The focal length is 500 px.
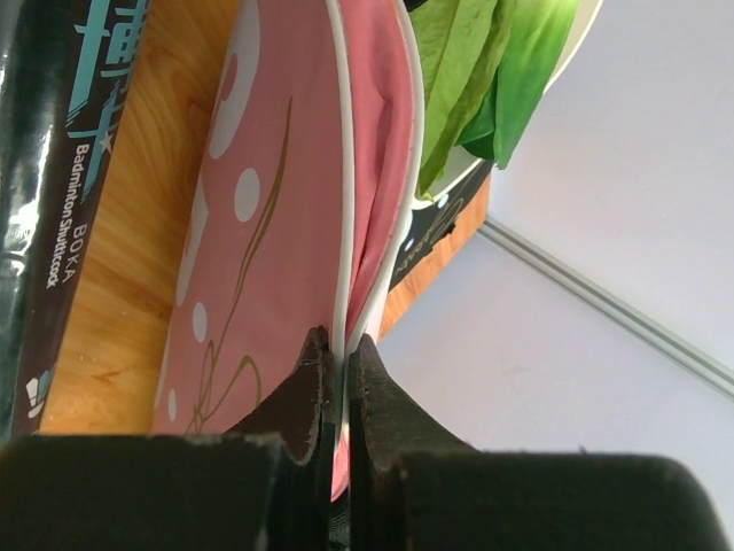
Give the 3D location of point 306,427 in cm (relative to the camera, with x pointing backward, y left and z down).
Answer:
(-7.7, 1.0, 2.4)

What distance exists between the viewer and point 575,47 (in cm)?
47.1

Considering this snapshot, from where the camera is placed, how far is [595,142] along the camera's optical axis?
24.11 inches

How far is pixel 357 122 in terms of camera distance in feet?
0.431

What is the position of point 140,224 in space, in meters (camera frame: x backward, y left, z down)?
(-0.299, 0.140, -0.031)

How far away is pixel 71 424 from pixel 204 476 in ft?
1.316

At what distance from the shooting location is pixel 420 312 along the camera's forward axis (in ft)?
3.066

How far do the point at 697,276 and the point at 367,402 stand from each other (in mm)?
741

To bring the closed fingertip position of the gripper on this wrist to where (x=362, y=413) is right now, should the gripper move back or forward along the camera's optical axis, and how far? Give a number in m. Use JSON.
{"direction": "back", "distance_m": 0.064}

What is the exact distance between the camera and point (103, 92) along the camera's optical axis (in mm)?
168

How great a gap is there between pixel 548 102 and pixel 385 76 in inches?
21.59

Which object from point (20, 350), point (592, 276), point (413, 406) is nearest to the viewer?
point (413, 406)

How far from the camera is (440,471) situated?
32mm

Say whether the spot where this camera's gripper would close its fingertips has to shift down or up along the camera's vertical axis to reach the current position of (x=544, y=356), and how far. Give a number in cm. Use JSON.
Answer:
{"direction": "down", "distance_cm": 12.3}

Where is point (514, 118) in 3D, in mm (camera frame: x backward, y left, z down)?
(-386, -113, -120)

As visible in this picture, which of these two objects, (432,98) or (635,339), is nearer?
(432,98)

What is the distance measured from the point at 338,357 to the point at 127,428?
1.240 ft

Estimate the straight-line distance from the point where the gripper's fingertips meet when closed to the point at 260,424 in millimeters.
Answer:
71

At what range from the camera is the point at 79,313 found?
0.995 feet

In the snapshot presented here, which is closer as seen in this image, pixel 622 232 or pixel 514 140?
pixel 514 140

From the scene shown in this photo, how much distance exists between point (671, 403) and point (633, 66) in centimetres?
57.8

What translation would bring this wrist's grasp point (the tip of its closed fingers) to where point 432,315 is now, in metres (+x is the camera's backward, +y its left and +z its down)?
(-0.781, -0.129, 0.055)

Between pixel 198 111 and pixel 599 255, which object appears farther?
pixel 599 255

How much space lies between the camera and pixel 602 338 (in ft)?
2.868

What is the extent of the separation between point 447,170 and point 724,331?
0.570 meters

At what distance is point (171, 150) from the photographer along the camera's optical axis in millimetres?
285

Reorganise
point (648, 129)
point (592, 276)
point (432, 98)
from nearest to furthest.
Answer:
point (432, 98), point (648, 129), point (592, 276)
